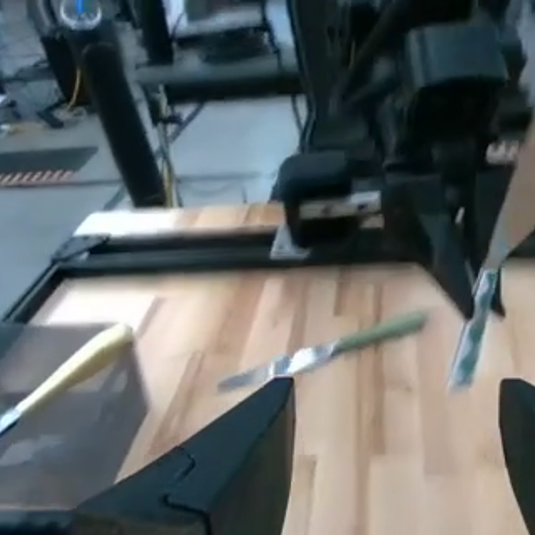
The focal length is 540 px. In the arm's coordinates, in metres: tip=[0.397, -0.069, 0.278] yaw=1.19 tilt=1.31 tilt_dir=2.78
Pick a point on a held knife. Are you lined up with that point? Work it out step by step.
Held knife: pixel (478, 318)
Spot straight below the gripper: below the picture
Offset right in the picture ≈ 0.048 m
Offset up in the picture ≈ 0.135 m
Picture right, in the arm's axes = (cos(yaw), sin(yaw)) = (cos(1.19), sin(1.19)) = (0.372, 0.928)
Picture up, in the arm's axes = (-sin(yaw), cos(yaw)) = (-0.928, 0.372)
Move = offset right × picture right + offset up × picture up = 0.048 × (0.372, 0.928) + 0.135 × (-0.928, 0.372) = (-0.107, 0.095) m
Target = tip + move = (0.397, -0.069) + (-0.107, 0.095) = (0.290, 0.026) m
Distance to move = √((-0.107)² + 0.095²) = 0.143 m
Lined up (within 0.02 m)? 0.143 ≥ 0.02, so no
